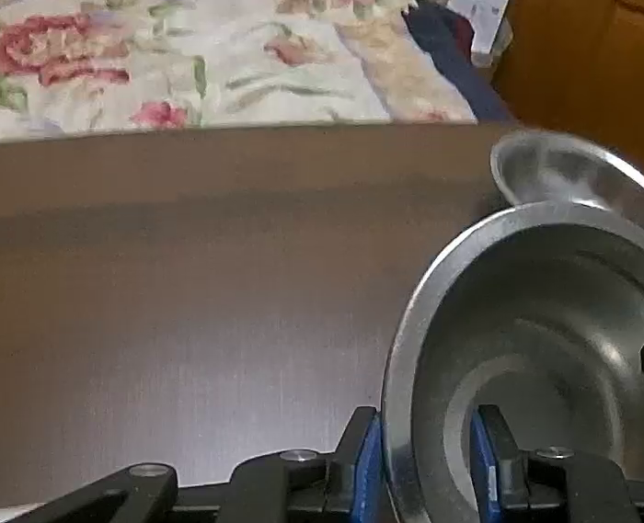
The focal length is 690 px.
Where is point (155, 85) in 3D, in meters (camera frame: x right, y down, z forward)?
(-0.274, -0.281, 1.056)

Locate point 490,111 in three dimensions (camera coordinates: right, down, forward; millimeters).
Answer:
(312, -283, 1232)

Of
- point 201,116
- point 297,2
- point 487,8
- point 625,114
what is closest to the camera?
point 201,116

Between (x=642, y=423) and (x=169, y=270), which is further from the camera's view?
(x=169, y=270)

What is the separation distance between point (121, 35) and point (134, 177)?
0.890 m

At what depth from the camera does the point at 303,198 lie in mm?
419

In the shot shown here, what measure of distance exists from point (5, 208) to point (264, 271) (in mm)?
159

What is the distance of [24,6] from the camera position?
1199 mm

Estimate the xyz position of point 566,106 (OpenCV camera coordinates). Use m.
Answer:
(0.693, -0.452, 1.837)

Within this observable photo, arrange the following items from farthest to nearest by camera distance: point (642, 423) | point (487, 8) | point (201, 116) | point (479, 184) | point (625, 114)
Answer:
point (487, 8)
point (625, 114)
point (201, 116)
point (479, 184)
point (642, 423)

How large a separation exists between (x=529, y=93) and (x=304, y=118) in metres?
1.194

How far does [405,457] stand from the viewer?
0.480 ft

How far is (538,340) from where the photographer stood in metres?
0.211

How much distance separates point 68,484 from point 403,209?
26.5 cm

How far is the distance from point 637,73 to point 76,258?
5.183ft

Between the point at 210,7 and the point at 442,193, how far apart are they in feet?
3.399

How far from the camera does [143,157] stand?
1.387 ft

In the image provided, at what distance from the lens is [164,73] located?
3.563 ft

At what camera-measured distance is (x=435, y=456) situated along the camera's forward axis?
180 millimetres

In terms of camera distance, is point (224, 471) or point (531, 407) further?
point (224, 471)

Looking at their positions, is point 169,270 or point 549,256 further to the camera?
point 169,270

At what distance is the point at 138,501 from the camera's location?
9.3 centimetres

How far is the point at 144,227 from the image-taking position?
374mm
